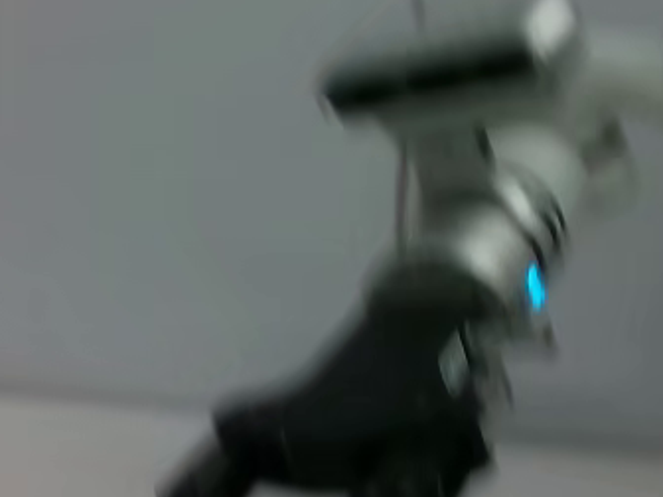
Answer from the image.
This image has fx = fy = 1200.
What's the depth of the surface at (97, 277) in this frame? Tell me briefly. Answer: Around 883 mm.
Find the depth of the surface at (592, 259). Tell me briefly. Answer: 822 mm from the camera.
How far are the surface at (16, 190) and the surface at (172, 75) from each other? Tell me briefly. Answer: Roughly 146 mm.
